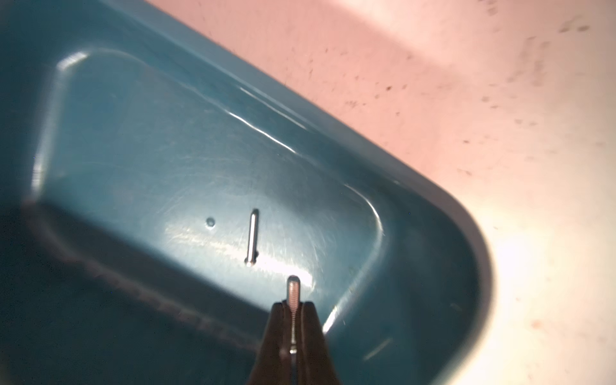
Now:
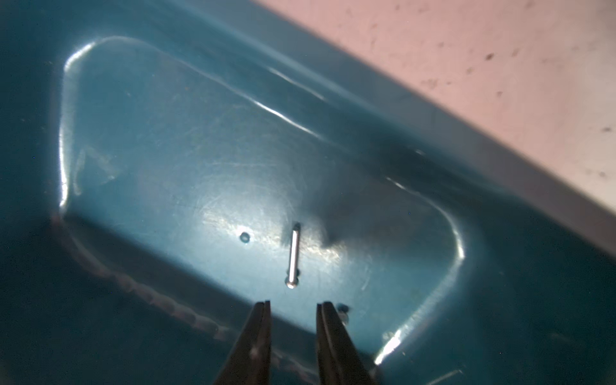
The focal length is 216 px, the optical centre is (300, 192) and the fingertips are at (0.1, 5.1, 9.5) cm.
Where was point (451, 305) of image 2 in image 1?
[377, 277]
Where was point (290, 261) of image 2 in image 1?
[249, 243]
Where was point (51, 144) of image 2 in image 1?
[33, 135]
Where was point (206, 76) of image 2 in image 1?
[183, 86]
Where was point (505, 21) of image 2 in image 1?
[396, 66]
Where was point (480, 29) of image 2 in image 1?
[381, 69]
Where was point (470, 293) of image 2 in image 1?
[391, 266]
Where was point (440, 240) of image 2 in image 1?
[366, 223]
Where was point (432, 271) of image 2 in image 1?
[362, 248]
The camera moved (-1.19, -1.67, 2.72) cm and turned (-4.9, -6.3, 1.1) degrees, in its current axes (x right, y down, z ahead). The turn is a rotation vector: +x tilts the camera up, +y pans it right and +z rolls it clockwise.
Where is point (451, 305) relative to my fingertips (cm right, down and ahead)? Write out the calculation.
In image 1: (377, 277)
Lens distortion: small
With the camera's turn undone = (377, 277) rotated by (4.9, 6.3, -1.1) degrees = (404, 258)
Parallax in x = 404 − 451 = -47 px
Pixels from centre = 404 − 300 = 104 px
Depth = (focal length × move right − pixels from centre × move ahead) / parallax = (216 × (-1.19) − 104 × 2.72) / (-47) = (-257.04 − 282.88) / (-47) = -539.92 / (-47) = 11.5 cm
Right of the camera ≈ 8.1 cm
Down from the camera ≈ 5.6 cm
From the fingertips = (right, down, depth) − fingertips = (8.1, 5.6, 11.5) − (0.1, 5.1, 9.5) = (8.0, 0.5, 2.0) cm
Between the fingers? no
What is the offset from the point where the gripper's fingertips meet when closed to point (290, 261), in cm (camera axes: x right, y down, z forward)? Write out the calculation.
In image 1: (249, 243)
Lens distortion: small
With the camera's turn undone = (249, 243) rotated by (4.9, 6.3, -1.1) degrees = (275, 224)
Parallax in y = 224 − 261 = -37 px
Pixels from centre = 224 − 192 = 32 px
Depth = (focal length × move down − pixels from centre × move ahead) / parallax = (216 × (-1.67) − 32 × 2.72) / (-37) = (-360.72 − 87.04) / (-37) = -447.76 / (-37) = 12.1 cm
Right of the camera ≈ -0.6 cm
Down from the camera ≈ 3.6 cm
From the fingertips = (right, down, depth) − fingertips = (-0.6, 3.6, 12.1) − (0.1, 5.1, 9.5) = (-0.7, -1.5, 2.6) cm
Between the fingers? no
